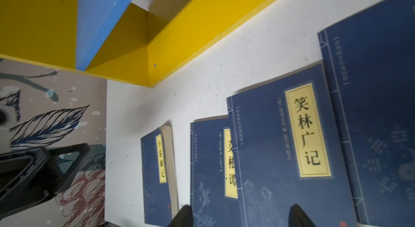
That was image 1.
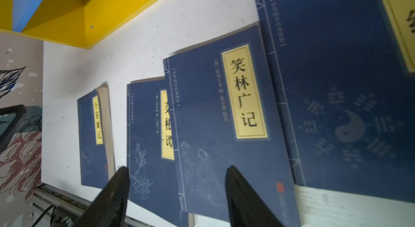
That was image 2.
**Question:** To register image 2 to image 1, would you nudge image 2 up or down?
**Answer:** down

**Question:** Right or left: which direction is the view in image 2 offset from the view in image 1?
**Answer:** right

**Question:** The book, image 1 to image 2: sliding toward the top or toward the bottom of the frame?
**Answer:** toward the top

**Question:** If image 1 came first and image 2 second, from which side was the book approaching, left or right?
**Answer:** right

